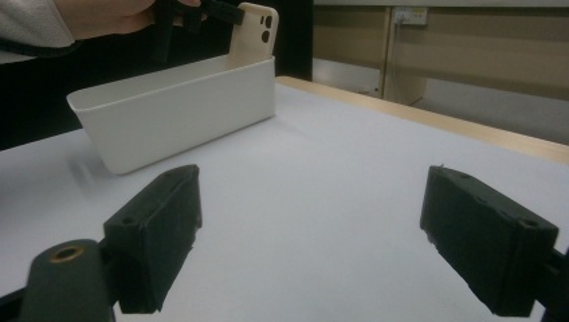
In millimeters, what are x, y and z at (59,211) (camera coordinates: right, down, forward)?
(-249, 56, 322)

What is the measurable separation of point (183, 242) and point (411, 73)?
183.2 centimetres

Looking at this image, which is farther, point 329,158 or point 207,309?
point 329,158

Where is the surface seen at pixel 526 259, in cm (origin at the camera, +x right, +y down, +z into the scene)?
(5.5, 2.2, 6.6)

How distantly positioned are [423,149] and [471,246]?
321 mm

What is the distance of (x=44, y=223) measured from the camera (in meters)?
0.306

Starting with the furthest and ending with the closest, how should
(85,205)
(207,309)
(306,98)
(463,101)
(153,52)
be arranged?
1. (463,101)
2. (306,98)
3. (153,52)
4. (85,205)
5. (207,309)

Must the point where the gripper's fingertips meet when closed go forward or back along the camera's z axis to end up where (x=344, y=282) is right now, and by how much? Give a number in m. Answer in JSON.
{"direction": "forward", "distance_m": 0.109}

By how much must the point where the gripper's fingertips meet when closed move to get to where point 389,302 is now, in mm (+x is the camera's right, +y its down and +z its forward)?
(66, 94, 93)

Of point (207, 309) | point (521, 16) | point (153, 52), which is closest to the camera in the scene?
point (207, 309)

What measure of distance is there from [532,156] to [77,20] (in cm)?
56.2

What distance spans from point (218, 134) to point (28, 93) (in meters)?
0.615

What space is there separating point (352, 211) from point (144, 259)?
0.805 feet

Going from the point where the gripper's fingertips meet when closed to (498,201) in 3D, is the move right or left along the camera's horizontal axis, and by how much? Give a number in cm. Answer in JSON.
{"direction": "right", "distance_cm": 4.6}

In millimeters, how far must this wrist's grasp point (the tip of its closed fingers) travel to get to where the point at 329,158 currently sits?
261

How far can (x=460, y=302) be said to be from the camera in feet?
0.660

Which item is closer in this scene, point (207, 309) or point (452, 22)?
point (207, 309)

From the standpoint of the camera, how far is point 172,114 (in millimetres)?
374

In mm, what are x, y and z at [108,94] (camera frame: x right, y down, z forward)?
(-240, -91, 395)

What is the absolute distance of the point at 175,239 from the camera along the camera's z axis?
0.076 meters

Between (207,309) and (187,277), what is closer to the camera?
(207,309)

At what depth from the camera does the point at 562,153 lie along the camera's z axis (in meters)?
0.355

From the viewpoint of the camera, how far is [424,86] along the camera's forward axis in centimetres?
213.0

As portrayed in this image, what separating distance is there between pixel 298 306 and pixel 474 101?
7.551 ft

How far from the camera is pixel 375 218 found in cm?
27.7

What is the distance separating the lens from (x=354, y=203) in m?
0.296

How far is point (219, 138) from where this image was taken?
1.438 ft
